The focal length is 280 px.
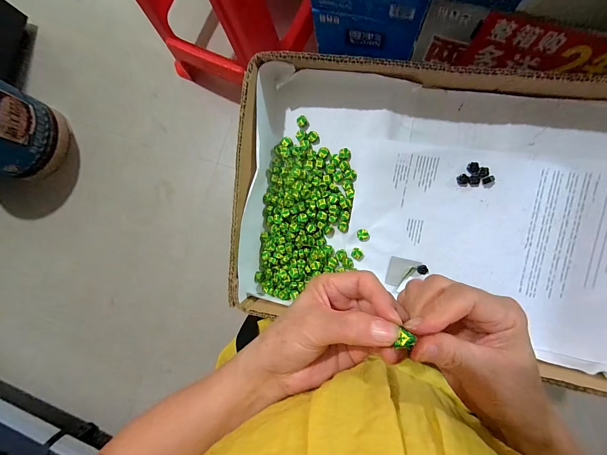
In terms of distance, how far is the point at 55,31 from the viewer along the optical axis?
89.0cm

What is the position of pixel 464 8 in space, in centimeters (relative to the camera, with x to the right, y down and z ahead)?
(18.6, -25.4, 32.6)

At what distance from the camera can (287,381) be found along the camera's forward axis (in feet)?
0.698

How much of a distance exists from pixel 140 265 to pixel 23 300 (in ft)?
1.409

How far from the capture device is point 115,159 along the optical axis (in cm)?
83.3

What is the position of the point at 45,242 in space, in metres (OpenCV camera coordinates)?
(-0.804, 0.047, 0.883)

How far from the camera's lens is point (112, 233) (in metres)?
0.824

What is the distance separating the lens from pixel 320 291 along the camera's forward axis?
0.721 feet

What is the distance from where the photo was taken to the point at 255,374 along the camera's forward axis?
22.0cm

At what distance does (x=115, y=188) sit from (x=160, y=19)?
465mm

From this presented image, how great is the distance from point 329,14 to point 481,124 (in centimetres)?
38.4

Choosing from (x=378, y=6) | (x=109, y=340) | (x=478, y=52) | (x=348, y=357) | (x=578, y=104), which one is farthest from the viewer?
(x=109, y=340)

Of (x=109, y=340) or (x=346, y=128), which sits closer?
(x=346, y=128)

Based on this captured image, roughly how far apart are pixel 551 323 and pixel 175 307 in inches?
32.96

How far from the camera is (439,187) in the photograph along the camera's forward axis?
1.068ft

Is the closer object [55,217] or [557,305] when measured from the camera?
[557,305]

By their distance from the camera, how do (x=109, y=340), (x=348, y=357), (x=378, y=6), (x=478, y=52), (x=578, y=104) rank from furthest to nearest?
(x=109, y=340), (x=378, y=6), (x=478, y=52), (x=578, y=104), (x=348, y=357)

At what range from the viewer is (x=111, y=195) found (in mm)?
827

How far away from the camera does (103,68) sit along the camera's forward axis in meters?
0.877

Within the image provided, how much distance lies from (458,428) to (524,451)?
0.060 metres

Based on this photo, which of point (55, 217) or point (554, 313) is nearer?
point (554, 313)

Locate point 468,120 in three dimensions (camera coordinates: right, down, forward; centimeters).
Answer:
(18.5, -12.0, 31.5)

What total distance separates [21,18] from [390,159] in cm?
124.8
